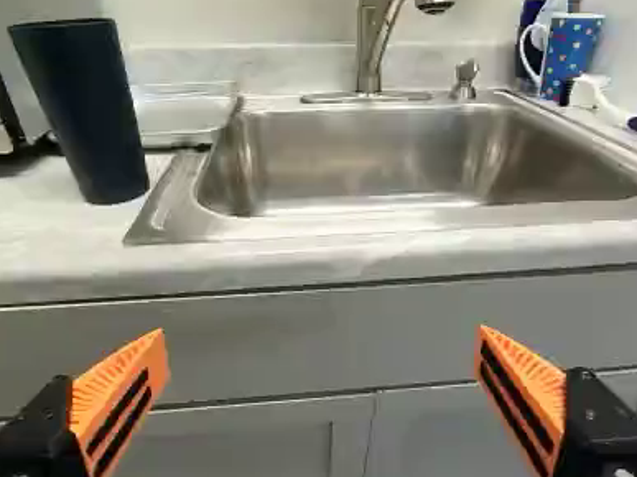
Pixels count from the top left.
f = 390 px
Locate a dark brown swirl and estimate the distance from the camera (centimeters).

Not found

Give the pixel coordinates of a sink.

(417, 165)

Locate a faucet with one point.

(379, 23)

